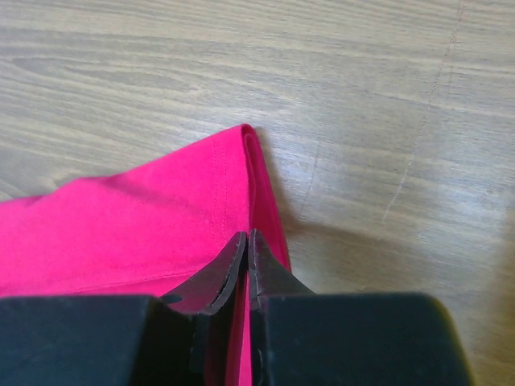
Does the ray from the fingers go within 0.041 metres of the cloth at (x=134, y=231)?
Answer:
No
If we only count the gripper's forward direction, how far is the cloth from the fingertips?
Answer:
0.04 metres
